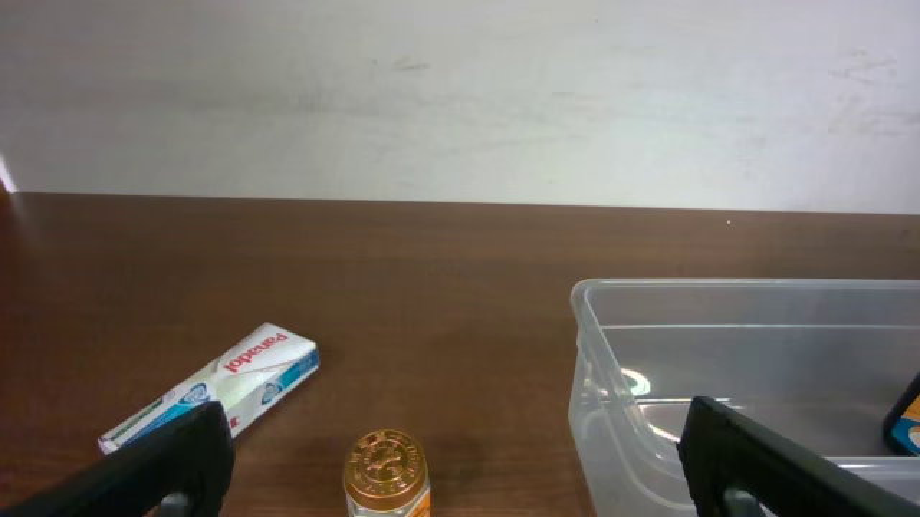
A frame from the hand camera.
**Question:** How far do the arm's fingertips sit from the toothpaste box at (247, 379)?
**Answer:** 24.9 centimeters

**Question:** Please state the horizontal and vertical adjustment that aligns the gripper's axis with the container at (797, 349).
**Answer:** 22.7 centimeters to the right, 12.1 centimeters down

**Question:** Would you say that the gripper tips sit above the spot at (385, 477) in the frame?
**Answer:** yes

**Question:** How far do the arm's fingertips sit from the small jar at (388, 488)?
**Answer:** 14.3 centimeters

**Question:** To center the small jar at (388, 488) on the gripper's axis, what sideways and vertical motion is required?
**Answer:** 3.3 centimeters to the left, 11.7 centimeters down

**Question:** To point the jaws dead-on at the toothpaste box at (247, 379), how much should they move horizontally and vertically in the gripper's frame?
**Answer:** 13.8 centimeters to the left, 12.9 centimeters down

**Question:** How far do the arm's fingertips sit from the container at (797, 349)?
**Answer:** 31.7 centimeters

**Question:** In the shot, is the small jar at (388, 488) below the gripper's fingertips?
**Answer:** yes

